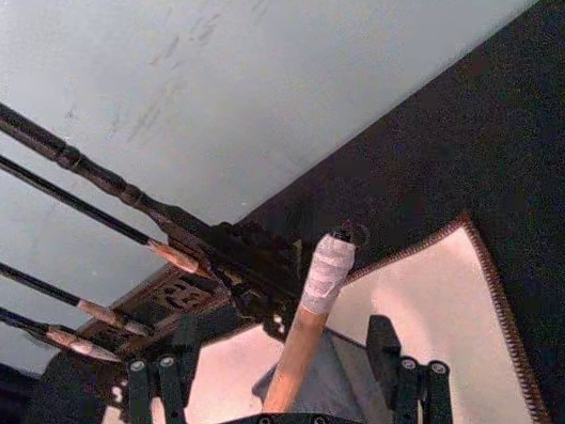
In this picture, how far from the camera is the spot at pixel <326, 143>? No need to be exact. 16 in
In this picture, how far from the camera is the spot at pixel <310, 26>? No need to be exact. 13 in
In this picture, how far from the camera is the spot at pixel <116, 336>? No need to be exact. 16 in
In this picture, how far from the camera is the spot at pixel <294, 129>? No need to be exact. 16 in
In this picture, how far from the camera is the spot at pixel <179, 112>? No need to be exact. 16 in
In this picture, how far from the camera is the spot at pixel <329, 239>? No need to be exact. 7 in
